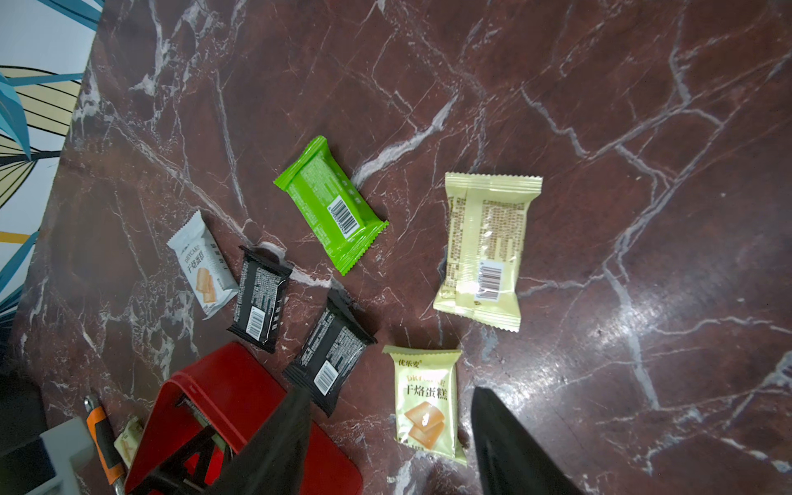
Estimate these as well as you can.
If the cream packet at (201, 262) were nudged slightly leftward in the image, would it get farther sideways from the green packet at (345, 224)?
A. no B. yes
B.
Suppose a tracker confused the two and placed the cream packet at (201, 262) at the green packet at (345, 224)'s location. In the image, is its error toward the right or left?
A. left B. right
B.
